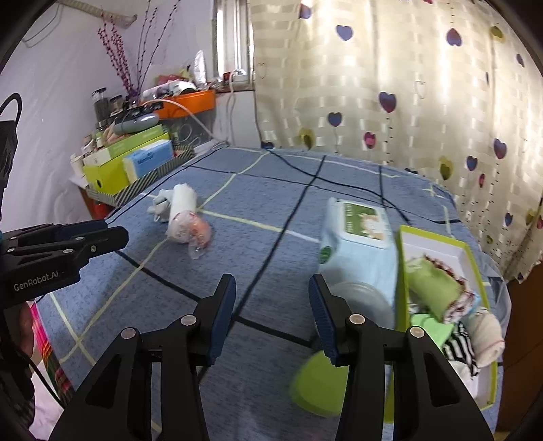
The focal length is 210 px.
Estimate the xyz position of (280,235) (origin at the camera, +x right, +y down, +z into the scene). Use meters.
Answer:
(0.015, 0.012, 0.295)

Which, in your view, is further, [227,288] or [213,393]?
[213,393]

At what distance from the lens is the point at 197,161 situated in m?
0.516

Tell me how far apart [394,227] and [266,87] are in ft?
1.568

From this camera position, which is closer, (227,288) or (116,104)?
(227,288)

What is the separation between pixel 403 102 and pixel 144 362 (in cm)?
63.7

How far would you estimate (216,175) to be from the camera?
1.447 ft

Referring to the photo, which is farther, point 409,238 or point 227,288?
point 409,238

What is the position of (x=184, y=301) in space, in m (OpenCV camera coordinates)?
(-0.095, 0.083, 0.211)

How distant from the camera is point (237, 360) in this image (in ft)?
0.512

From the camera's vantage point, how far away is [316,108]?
1.597 ft

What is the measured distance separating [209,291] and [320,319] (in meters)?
0.166

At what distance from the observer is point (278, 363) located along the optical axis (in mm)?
157

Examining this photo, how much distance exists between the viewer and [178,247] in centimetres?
27.4

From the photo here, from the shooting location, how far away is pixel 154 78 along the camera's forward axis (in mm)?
521

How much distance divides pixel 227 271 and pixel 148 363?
184 mm

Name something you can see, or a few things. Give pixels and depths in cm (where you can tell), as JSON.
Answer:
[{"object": "striped cloth", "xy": [461, 342]}, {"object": "white roll", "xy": [485, 335]}, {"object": "green roll", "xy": [434, 288], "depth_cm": 16.1}, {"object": "lime-rimmed box", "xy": [471, 258]}]

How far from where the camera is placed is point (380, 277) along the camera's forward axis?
0.182m
